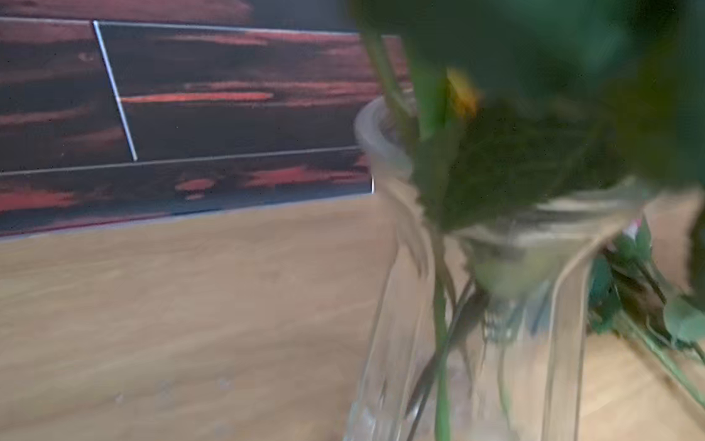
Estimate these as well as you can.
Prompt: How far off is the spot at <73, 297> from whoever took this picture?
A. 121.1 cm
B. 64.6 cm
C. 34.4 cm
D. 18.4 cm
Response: C

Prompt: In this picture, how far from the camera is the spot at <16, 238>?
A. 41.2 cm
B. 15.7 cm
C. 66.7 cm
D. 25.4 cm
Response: A

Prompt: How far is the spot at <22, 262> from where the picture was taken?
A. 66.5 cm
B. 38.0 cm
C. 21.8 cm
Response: B

